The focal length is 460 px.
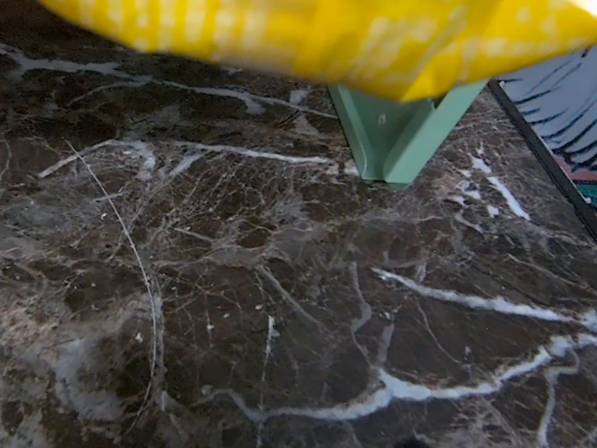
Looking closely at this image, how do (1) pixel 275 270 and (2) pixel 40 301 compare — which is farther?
(1) pixel 275 270

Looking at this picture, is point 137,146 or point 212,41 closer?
point 212,41

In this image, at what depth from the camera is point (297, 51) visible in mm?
62

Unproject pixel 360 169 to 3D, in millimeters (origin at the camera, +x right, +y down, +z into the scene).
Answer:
(27, -26, 251)

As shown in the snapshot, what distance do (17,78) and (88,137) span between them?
0.059 metres

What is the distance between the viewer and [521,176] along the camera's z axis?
286 mm

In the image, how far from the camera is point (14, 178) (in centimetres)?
18.5

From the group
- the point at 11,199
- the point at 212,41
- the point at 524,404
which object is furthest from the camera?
the point at 524,404

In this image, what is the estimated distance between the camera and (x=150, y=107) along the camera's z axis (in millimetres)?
236

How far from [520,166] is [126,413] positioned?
0.236m

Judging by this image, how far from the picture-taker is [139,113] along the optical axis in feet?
0.756

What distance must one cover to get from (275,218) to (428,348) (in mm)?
76

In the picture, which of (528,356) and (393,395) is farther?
(528,356)

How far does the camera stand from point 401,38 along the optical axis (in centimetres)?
6.3

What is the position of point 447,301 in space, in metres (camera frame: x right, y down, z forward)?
(0.057, 0.030, 0.223)

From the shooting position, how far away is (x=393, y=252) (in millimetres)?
230

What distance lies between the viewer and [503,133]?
0.305 meters

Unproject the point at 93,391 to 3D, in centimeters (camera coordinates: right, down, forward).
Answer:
(-7.0, 5.5, 15.1)

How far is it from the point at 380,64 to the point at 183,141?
0.580ft

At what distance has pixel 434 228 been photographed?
0.805 ft

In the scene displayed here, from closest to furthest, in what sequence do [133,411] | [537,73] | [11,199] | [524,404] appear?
1. [133,411]
2. [11,199]
3. [524,404]
4. [537,73]

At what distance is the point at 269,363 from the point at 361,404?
0.112 ft

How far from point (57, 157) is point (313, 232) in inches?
4.91
